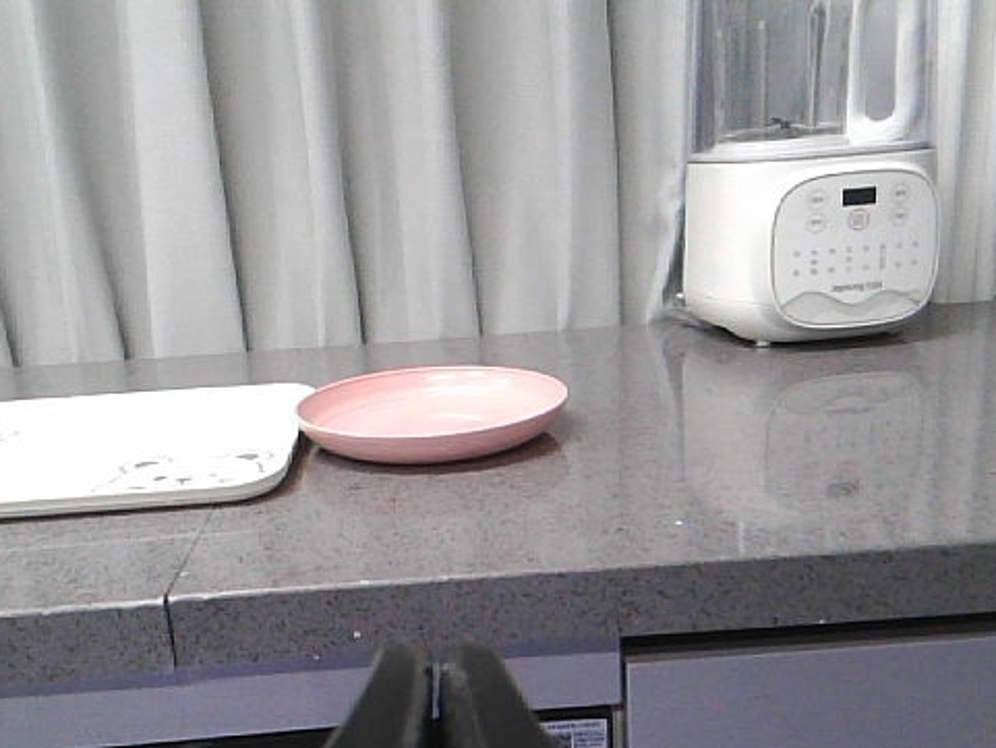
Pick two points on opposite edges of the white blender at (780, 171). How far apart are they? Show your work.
Actual span ≈ 21.1 cm
Endpoints: (688, 171), (932, 171)
Span in the image = 932 − 688 = 244 px
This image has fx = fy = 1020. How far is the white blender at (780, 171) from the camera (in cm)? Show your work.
Depth = focal length × actual span / span in the image = 1020 × 21.1 / 244 = 88.2 cm
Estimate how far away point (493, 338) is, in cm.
109.6
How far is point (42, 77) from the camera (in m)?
1.010
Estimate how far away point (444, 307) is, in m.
1.108
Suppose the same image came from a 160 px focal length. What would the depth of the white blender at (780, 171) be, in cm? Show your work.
Depth = focal length × actual span / span in the image = 160 × 21.1 / 244 = 13.8 cm
